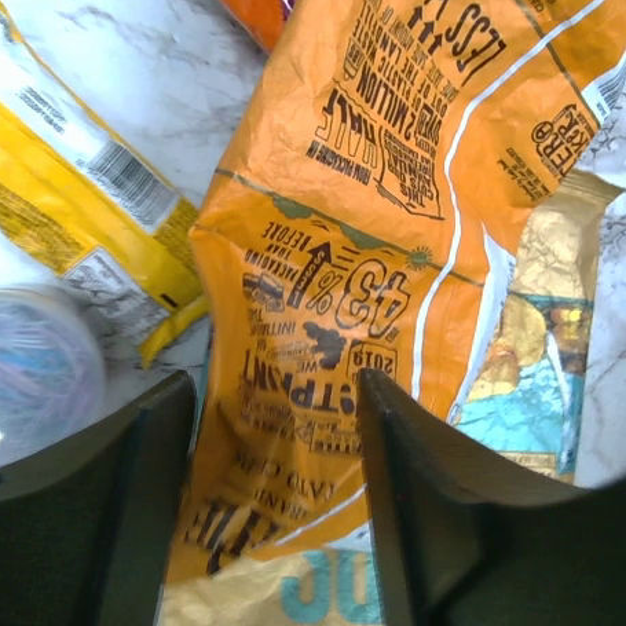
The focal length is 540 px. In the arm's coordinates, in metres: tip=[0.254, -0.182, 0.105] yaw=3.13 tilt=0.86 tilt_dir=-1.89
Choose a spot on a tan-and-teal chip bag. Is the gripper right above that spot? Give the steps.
Tan-and-teal chip bag: at (530, 391)
Spot straight below the gripper: (274, 381)
Gap right in the picture ≈ 0.152 m
Gap up in the picture ≈ -0.027 m
Picture right, in the arm's axes = (cos(yaw), sin(yaw)) = (cos(3.13), sin(3.13)) = (-1.000, 0.012)
Picture up, in the arm's axes = (-sin(yaw), cos(yaw)) = (-0.012, -1.000)
Move = gap right × picture right + gap up × picture up = 0.152 × (-1.000, 0.012) + (-0.027) × (-0.012, -1.000) = (-0.152, 0.029) m
New position = tip + move = (0.254, -0.182) + (-0.152, 0.029) = (0.102, -0.153) m
Length of the move = √((-0.152)² + 0.029²) = 0.155 m
Lined up (within 0.02 m)? 0.155 ≥ 0.02, so no
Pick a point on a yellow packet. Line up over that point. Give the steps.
Yellow packet: at (36, 183)
Spot straight below the gripper: (274, 381)
Gap right in the picture ≈ -0.065 m
Gap up in the picture ≈ 0.060 m
Picture right, in the arm's axes = (cos(yaw), sin(yaw)) = (cos(3.13), sin(3.13)) = (-1.000, 0.012)
Picture up, in the arm's axes = (-sin(yaw), cos(yaw)) = (-0.012, -1.000)
Move = gap right × picture right + gap up × picture up = -0.065 × (-1.000, 0.012) + 0.060 × (-0.012, -1.000) = (0.064, -0.061) m
New position = tip + move = (0.254, -0.182) + (0.064, -0.061) = (0.318, -0.243) m
Length of the move = √(0.064² + (-0.061)²) = 0.088 m
Already lined up (within 0.02 m)? 0.088 ≥ 0.02, so no
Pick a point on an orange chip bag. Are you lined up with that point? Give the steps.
Orange chip bag: at (406, 211)
Spot straight below the gripper: (274, 381)
Gap right in the picture ≈ 0.049 m
Gap up in the picture ≈ 0.050 m
Picture right, in the arm's axes = (cos(yaw), sin(yaw)) = (cos(3.13), sin(3.13)) = (-1.000, 0.012)
Picture up, in the arm's axes = (-sin(yaw), cos(yaw)) = (-0.012, -1.000)
Move = gap right × picture right + gap up × picture up = 0.049 × (-1.000, 0.012) + 0.050 × (-0.012, -1.000) = (-0.050, -0.049) m
New position = tip + move = (0.254, -0.182) + (-0.050, -0.049) = (0.204, -0.231) m
Length of the move = √((-0.050)² + (-0.049)²) = 0.070 m
Lined up (within 0.02 m)? 0.070 ≥ 0.02, so no
